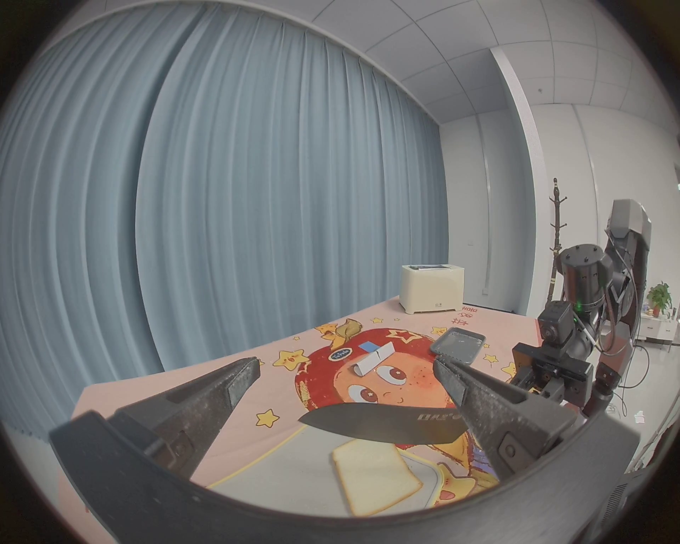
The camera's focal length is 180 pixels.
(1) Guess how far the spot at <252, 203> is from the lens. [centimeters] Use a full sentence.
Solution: The camera sees the spot at <252, 203> at a depth of 81.8 centimeters.
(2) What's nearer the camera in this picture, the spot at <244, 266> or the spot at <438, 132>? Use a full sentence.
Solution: Checking the spot at <244, 266> against the spot at <438, 132>, the one with less depth is the spot at <244, 266>.
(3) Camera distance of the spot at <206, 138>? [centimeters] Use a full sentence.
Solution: The depth of the spot at <206, 138> is 62.5 centimeters.
